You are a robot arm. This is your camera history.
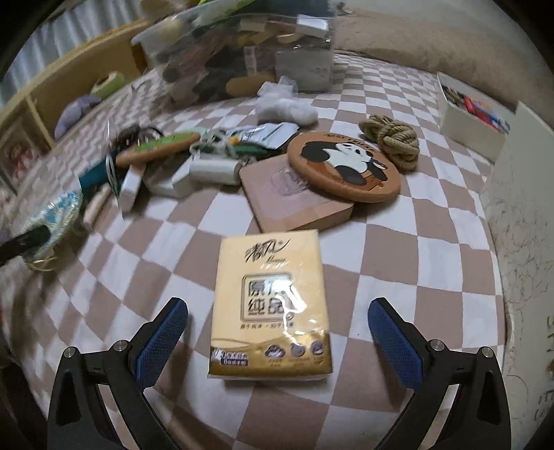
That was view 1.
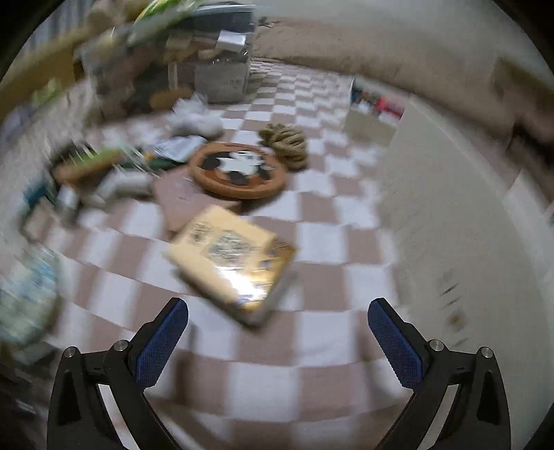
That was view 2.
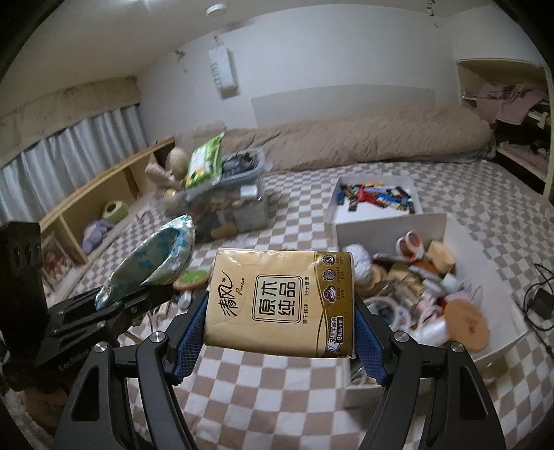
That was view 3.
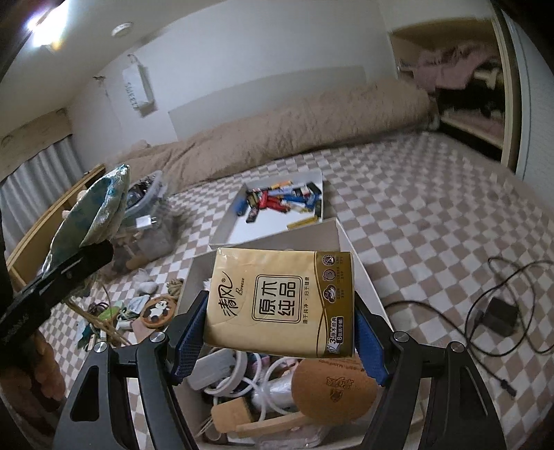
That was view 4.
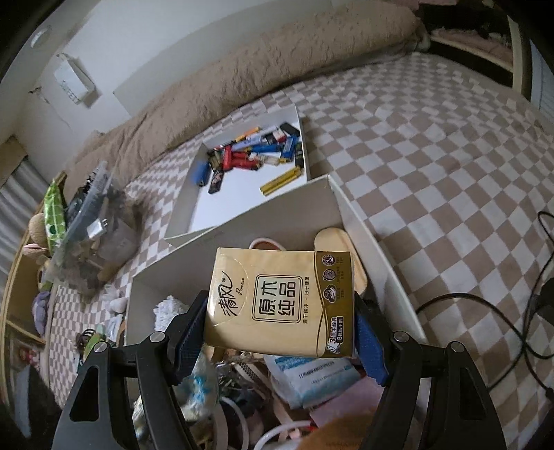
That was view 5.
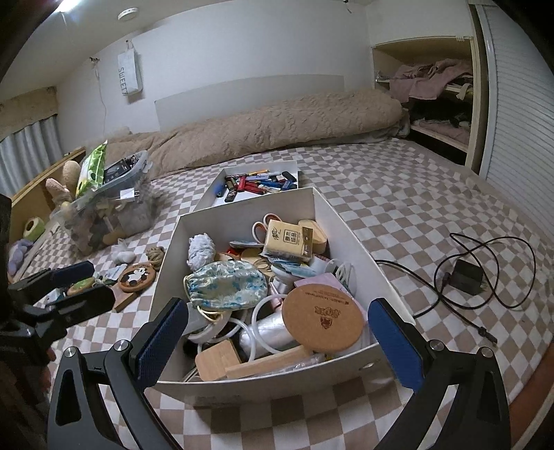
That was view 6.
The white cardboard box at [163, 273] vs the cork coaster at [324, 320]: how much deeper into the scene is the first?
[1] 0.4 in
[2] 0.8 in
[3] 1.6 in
3

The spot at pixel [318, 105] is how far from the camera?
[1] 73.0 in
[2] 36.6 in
2

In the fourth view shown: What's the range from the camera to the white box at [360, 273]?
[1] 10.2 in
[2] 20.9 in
1

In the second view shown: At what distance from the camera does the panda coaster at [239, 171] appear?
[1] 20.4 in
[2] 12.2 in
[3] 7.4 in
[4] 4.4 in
3

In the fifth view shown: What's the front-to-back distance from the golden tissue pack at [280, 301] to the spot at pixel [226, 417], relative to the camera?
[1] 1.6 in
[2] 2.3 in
2

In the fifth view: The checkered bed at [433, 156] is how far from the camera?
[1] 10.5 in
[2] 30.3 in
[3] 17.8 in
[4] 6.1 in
1

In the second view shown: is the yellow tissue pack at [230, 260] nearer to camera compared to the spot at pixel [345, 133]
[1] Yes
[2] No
1

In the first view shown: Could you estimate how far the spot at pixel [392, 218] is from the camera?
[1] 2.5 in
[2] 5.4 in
2

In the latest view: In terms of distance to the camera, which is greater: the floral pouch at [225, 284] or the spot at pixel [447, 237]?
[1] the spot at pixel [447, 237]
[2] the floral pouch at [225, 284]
1

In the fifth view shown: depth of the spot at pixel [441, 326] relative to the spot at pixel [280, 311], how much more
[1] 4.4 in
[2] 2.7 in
2

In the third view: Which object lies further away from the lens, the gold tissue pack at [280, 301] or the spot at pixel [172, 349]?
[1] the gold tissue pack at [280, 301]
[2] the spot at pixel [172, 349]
1

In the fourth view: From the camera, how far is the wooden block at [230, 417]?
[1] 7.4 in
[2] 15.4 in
1

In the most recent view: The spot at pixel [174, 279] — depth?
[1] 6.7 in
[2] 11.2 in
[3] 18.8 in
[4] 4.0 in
2

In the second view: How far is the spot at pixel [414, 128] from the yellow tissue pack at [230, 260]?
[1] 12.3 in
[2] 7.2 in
2

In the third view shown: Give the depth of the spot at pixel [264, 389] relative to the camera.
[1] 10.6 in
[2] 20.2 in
1

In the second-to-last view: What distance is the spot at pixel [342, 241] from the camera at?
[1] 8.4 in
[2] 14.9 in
1

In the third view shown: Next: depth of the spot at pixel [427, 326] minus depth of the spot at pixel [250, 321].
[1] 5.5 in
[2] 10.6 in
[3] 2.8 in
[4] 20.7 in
1

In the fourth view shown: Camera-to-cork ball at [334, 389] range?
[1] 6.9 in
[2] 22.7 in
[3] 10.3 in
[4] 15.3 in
1

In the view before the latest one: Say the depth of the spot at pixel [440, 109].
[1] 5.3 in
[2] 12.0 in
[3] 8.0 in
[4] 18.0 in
2

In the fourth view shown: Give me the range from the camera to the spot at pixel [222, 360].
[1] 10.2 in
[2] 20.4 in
1

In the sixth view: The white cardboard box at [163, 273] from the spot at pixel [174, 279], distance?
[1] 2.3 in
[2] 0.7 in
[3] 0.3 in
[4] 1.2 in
4

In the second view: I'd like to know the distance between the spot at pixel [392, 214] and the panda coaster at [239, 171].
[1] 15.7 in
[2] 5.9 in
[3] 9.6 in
2

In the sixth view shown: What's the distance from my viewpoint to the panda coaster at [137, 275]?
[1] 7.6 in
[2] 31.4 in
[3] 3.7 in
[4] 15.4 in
4

